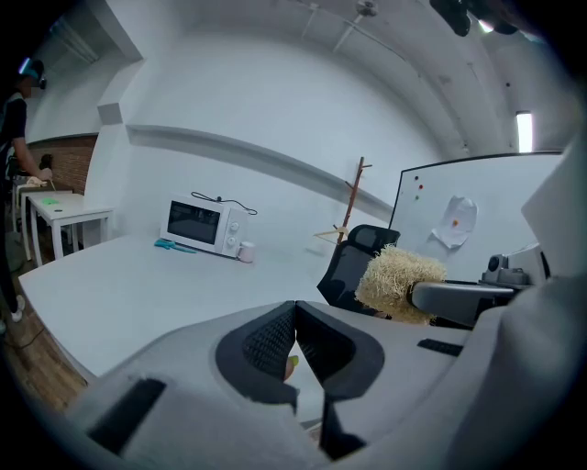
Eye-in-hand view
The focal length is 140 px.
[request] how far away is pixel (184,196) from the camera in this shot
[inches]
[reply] 22.2
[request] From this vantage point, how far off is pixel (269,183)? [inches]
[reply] 43.7
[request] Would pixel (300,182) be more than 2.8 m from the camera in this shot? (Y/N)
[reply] N
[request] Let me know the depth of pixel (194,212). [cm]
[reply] 58.8
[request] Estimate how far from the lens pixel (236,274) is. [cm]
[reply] 54.1
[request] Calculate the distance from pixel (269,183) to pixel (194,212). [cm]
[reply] 67.2
